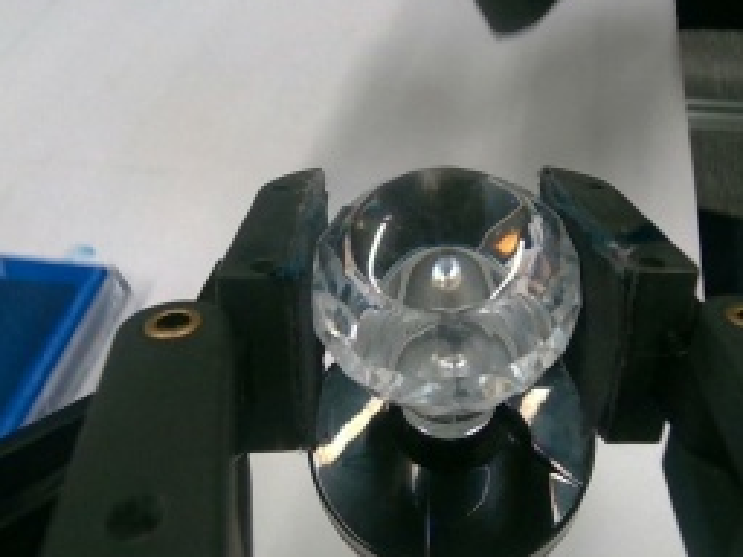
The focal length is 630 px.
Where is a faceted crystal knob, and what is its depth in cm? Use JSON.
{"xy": [445, 300], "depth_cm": 8.6}
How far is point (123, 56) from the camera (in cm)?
32.8
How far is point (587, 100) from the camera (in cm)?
27.4
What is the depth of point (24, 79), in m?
0.32
